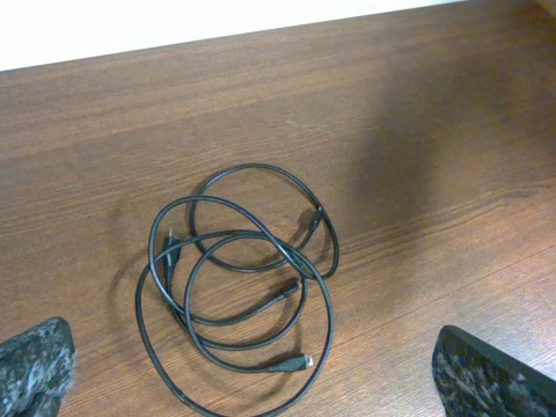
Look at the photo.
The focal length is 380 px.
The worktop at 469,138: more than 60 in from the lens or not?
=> Nope.
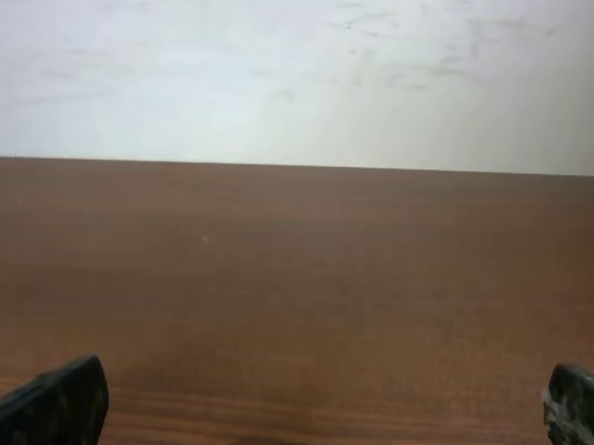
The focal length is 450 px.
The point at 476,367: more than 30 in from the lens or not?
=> Nope.
